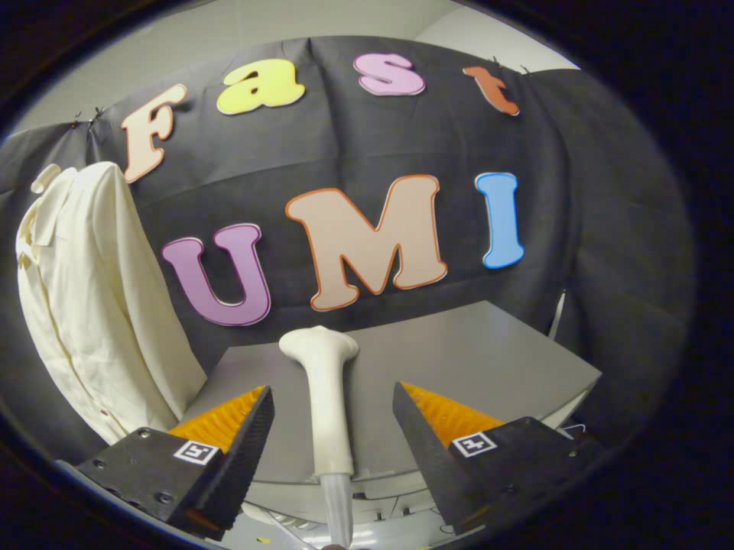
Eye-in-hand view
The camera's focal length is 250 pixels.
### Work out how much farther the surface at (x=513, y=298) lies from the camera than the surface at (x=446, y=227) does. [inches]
3.4 inches

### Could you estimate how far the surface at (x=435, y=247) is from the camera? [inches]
22.0 inches

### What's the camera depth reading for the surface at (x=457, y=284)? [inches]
23.7 inches

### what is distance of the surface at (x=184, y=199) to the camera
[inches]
17.7 inches

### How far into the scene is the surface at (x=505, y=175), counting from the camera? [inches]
21.4 inches

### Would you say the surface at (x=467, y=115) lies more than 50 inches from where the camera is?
No

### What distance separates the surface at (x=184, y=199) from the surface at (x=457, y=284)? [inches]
28.6 inches

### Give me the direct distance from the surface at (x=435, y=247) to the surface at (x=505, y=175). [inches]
13.1 inches

